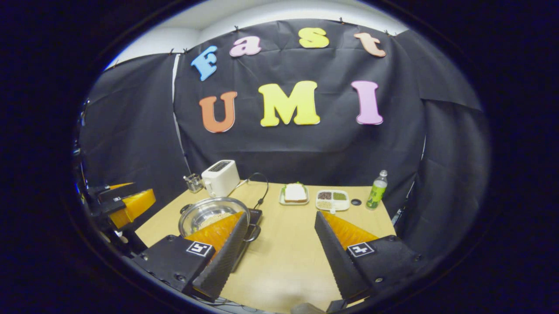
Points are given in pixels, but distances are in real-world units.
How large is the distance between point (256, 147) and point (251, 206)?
0.45 meters

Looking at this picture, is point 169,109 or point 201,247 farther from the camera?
point 169,109

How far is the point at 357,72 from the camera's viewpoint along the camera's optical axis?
1.978ft

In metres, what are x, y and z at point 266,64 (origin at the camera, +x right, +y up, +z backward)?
(-0.095, 0.731, -0.726)

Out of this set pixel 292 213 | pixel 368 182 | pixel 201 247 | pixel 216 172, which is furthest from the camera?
pixel 368 182

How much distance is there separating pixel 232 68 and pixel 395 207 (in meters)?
1.75

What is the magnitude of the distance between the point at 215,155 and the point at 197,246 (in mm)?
1013

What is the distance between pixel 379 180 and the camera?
465 mm

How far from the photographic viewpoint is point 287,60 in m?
0.69

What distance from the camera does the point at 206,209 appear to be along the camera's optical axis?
0.46 m

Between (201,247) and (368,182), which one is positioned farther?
(368,182)

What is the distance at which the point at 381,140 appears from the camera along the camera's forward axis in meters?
0.69

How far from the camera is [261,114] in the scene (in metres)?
0.85

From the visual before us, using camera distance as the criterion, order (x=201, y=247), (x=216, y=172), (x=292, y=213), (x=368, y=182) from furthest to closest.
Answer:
(x=368, y=182) > (x=216, y=172) > (x=292, y=213) > (x=201, y=247)

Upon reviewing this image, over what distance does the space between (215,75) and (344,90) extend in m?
0.89

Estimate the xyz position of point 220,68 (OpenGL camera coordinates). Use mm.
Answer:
(-439, 768, -750)

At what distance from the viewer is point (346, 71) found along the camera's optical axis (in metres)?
0.62

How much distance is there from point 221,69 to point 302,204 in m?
1.13

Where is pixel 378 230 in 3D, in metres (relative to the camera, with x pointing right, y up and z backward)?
(0.390, -0.314, -0.387)

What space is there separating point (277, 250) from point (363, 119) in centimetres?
85.6

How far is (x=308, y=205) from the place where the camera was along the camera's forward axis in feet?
2.05

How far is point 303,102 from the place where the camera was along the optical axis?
776mm

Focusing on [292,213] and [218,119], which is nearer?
[292,213]
